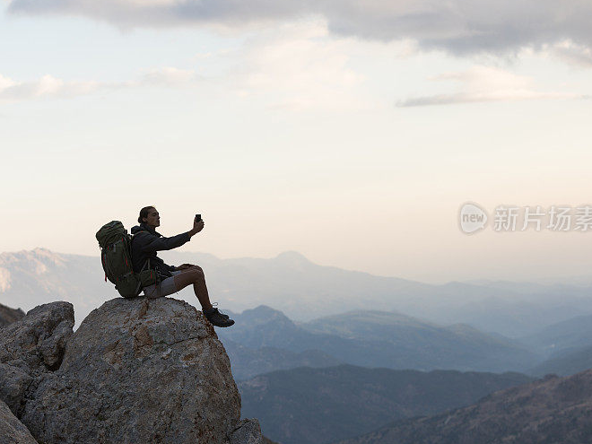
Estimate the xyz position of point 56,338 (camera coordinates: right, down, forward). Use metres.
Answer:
(-8.01, 3.89, 19.83)

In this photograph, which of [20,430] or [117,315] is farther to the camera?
[117,315]

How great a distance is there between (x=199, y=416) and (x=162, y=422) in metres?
1.07

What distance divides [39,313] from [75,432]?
18.7ft

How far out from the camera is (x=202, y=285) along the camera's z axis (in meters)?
19.8

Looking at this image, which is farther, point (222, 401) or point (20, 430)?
point (222, 401)

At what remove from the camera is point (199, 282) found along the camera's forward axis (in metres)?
19.7

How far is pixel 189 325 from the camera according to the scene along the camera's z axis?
62.9 feet

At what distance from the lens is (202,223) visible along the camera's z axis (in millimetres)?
18475

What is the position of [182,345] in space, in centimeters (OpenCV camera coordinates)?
(-356, 388, 1858)

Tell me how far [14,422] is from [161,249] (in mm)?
6415

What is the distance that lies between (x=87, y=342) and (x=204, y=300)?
3954mm

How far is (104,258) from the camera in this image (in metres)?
19.2

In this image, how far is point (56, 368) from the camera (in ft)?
63.8

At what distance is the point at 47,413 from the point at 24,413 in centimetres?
69

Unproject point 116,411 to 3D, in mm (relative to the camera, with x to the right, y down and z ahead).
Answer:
(-5229, 5498, 17257)

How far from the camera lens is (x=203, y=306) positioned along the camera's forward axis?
20.3m

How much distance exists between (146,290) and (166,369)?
3.05 meters

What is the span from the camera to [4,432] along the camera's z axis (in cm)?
1467

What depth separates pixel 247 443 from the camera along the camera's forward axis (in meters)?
18.2
